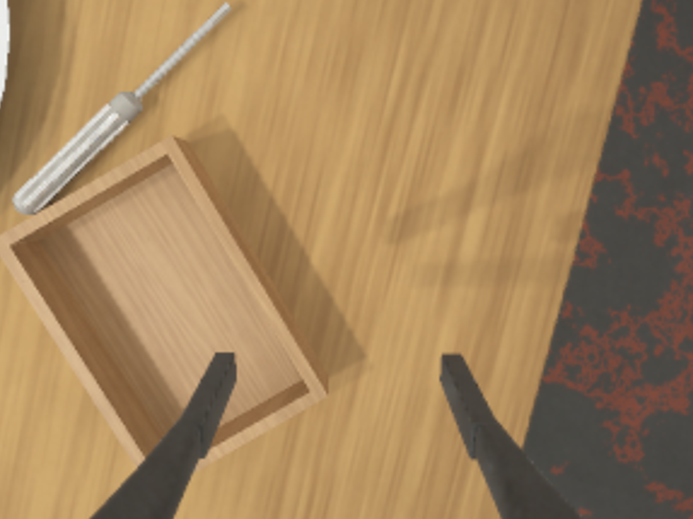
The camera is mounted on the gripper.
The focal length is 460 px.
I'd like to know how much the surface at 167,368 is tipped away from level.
0 deg
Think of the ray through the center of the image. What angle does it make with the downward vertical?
8 deg
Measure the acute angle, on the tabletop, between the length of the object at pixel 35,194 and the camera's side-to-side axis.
44 deg
